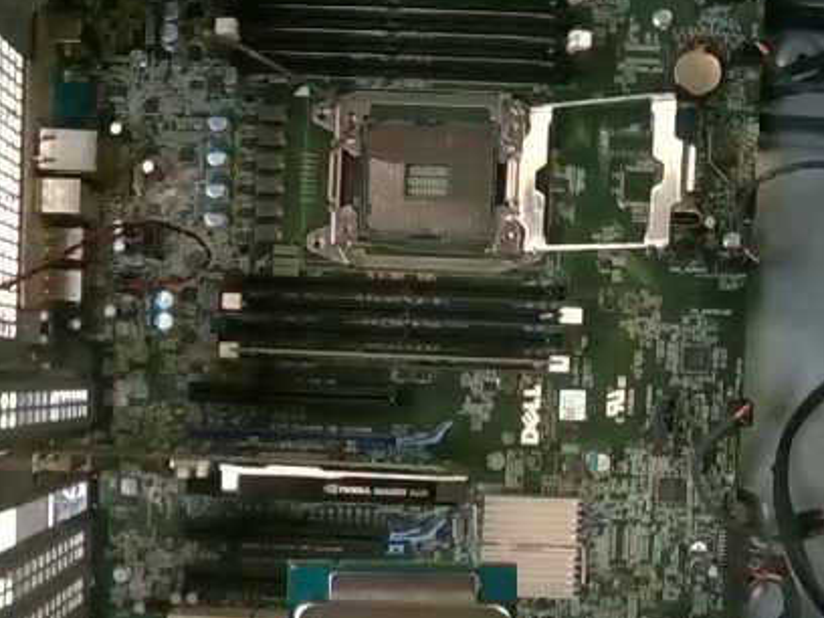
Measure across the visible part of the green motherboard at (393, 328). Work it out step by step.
True span ~ 28.8 cm
Endpoints: (90, 326), (742, 332)
Apparent span = sqrt((742 - 90)**2 + (332 - 326)**2) = 652 px
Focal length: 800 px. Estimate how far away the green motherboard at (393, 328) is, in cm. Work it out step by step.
Depth = focal length * true span / apparent span = 800 * 28.8 / 652 = 35.3 cm
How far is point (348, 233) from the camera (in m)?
0.345
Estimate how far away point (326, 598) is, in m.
0.159
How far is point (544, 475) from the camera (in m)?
0.354
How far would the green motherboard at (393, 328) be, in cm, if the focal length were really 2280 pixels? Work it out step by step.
Depth = focal length * true span / apparent span = 2280 * 28.8 / 652 = 100.7 cm
